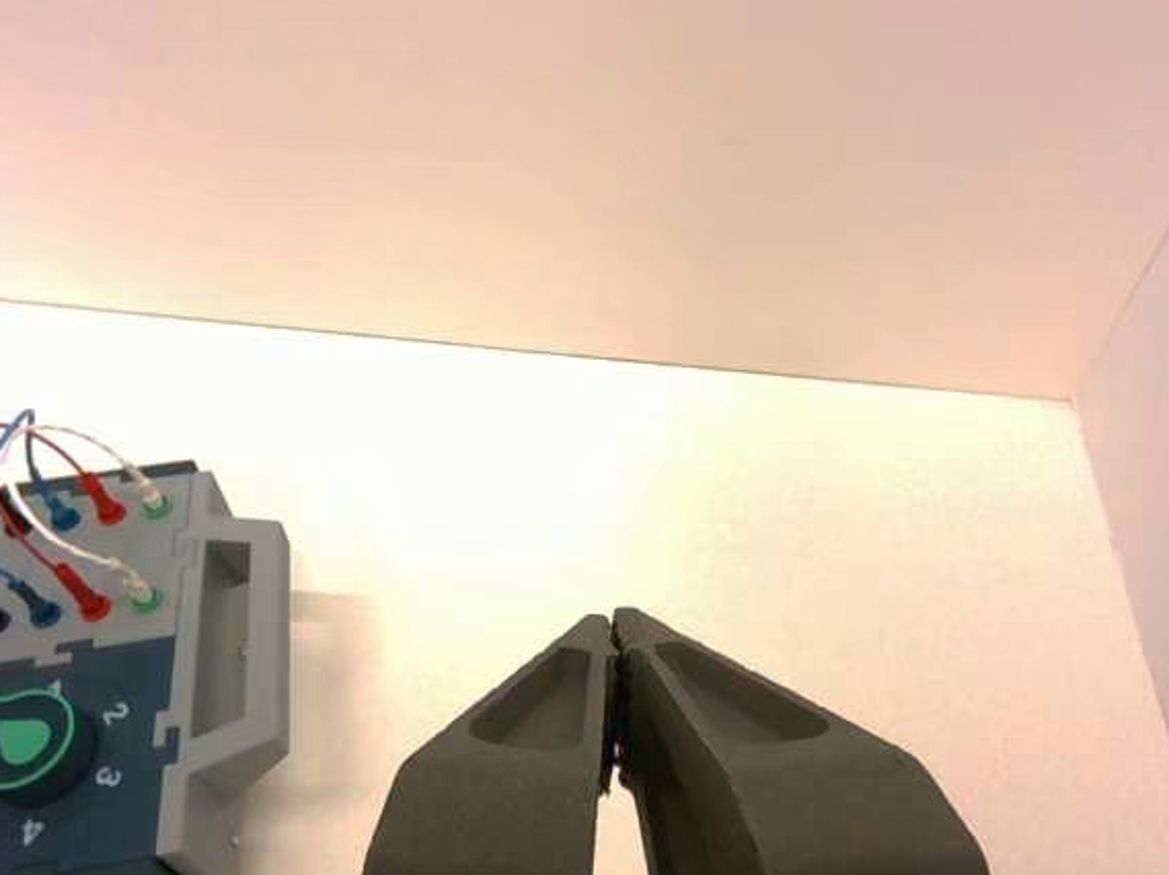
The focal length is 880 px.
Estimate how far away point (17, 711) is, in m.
0.35
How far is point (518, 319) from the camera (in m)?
0.63
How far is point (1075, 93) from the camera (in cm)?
46.2
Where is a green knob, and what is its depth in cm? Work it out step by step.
Pixel: (25, 728)
Edge pixels: (14, 803), (20, 692)
Span in the image = √((20 − 14)² + (803 − 692)²) = 111 px
Actual span ≈ 4.4 cm
Depth = focal length × actual span / span in the image = 880 × 4.4 / 111 = 34.9 cm
